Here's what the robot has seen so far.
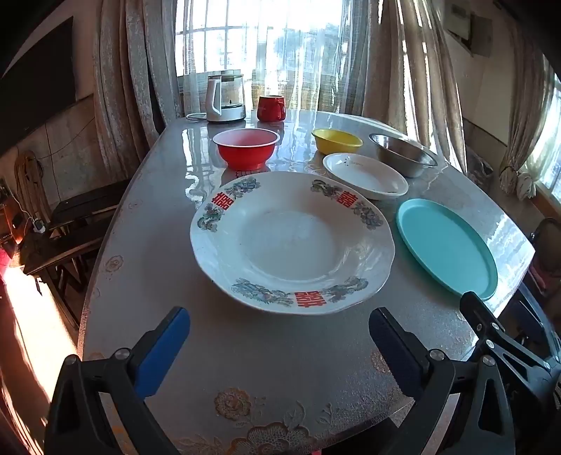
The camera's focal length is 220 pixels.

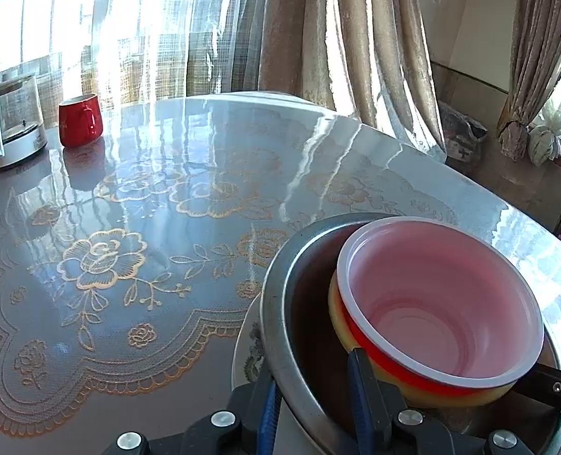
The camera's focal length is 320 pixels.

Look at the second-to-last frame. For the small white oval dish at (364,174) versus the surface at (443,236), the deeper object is the small white oval dish at (364,174).
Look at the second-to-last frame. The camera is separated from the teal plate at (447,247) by 23.8 cm.
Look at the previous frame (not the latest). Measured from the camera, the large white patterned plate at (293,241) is 21.8 cm away.
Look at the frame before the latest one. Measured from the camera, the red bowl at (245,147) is 30.0 cm away.
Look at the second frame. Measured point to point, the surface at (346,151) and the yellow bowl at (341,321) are 46.6 cm apart.
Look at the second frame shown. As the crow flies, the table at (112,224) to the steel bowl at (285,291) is 25.2 cm.
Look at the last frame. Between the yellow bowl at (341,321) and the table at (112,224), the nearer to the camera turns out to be the yellow bowl.
